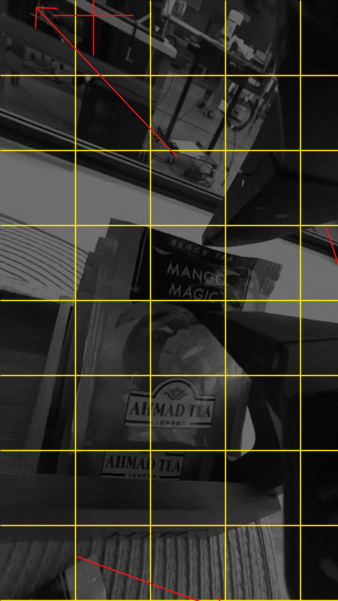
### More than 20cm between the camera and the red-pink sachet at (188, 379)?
No.

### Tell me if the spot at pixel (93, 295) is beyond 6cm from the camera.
Yes.

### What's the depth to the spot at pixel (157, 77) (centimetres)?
226.2

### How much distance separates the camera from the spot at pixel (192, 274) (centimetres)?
10.1

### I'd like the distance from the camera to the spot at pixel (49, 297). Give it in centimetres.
12.4

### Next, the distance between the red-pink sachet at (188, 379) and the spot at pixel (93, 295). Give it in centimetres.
4.2

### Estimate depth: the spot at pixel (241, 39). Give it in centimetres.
245.8

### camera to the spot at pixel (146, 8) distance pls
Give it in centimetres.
213.2

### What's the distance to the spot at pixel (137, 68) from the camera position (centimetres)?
222.9

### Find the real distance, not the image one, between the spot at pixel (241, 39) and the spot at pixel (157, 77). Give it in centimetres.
84.2

